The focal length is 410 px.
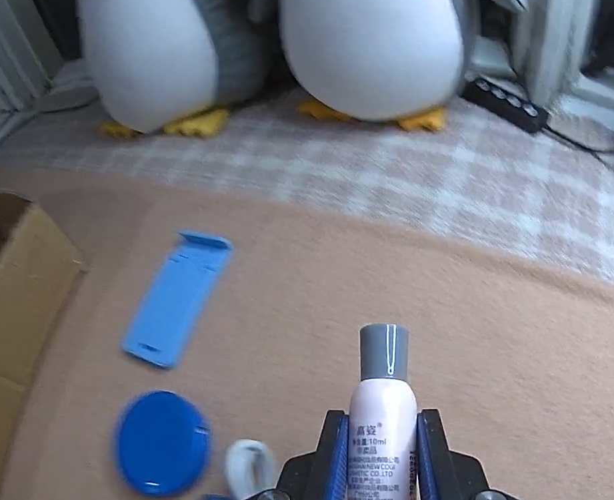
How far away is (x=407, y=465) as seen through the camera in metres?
0.093

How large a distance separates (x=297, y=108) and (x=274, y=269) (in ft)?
0.462

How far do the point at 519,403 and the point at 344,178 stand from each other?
160 mm

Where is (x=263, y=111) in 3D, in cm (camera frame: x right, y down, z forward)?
(-3.7, -10.9, 31.3)

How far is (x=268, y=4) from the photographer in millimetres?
255

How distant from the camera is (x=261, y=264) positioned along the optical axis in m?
0.220

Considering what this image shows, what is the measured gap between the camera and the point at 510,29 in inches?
10.48

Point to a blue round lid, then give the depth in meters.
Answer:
(163,444), 0.161 meters

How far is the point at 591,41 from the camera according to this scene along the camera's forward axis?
22.6 cm

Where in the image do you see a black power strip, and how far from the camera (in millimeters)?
[507, 103], 249 millimeters

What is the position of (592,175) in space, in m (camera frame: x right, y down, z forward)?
(0.173, -0.054, 0.210)

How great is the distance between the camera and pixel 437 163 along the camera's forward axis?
9.39 inches

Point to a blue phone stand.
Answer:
[177,310]

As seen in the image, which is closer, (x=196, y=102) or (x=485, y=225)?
(x=485, y=225)

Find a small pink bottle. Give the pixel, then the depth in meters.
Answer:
(383,387), 0.104 meters

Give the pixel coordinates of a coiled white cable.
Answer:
[250,464]

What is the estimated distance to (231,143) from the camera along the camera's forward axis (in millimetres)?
297

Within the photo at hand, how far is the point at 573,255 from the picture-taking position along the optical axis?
181 mm

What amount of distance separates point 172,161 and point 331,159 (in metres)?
0.128

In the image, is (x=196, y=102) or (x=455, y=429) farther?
(x=196, y=102)

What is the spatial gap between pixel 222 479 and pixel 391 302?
0.113m

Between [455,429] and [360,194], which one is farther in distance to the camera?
[360,194]
